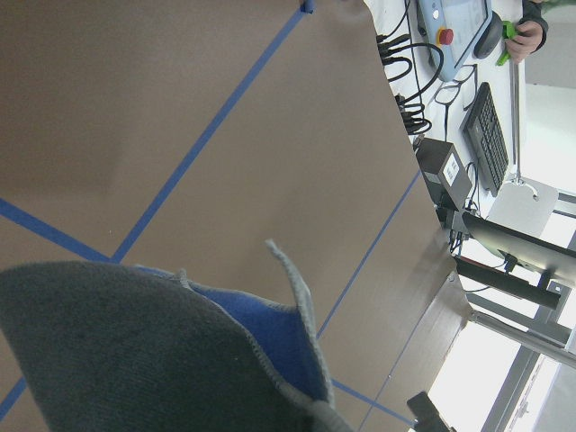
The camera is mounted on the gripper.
[request] What's the camera's distance to the surface at x=352, y=36?
A: 928 mm B: 501 mm C: 270 mm D: 146 mm
[reply] B: 501 mm
[request] Where along the depth axis is the surface at x=517, y=23, counting from the camera?
A: 2340 mm B: 1101 mm
[reply] B: 1101 mm
[request] quick q: the surface at x=372, y=207 under 1000 mm from the cam?
A: Yes B: No
[reply] A: Yes
[request] How distant is the surface at x=517, y=247 from the surface at x=352, y=36?
A: 1423 mm B: 648 mm
[reply] B: 648 mm
[request] does the surface at x=323, y=128 exceed 1200 mm in distance from the camera
A: Yes B: No
[reply] B: No
[request] How far apart, point to point, are the surface at x=372, y=207 and the surface at x=489, y=85?
A: 336 mm B: 650 mm C: 2433 mm D: 1258 mm
[reply] B: 650 mm
[request] How far back from the lens is the surface at x=517, y=247?
A: 907 mm B: 455 mm C: 1807 mm D: 228 mm
[reply] A: 907 mm
[request] The surface at x=489, y=85 — depth?
A: 745 mm B: 1081 mm C: 354 mm D: 514 mm
[reply] B: 1081 mm
